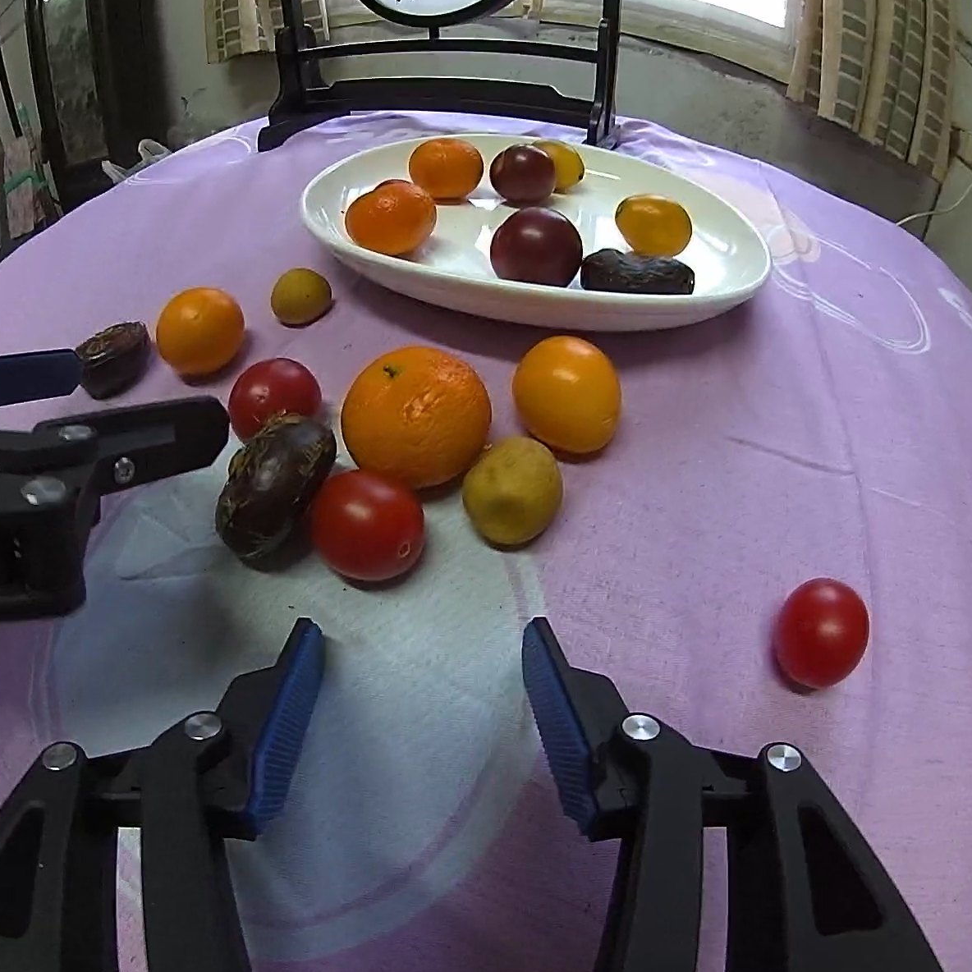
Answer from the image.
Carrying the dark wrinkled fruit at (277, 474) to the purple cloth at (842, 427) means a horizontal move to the right in the frame.
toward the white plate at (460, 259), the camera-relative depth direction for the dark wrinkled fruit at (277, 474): farther
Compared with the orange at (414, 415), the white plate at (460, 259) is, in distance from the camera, farther.
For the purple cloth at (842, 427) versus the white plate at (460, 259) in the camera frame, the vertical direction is down.
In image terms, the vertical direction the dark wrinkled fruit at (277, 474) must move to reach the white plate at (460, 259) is up.
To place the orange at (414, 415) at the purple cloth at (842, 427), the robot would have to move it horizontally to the right in the image.
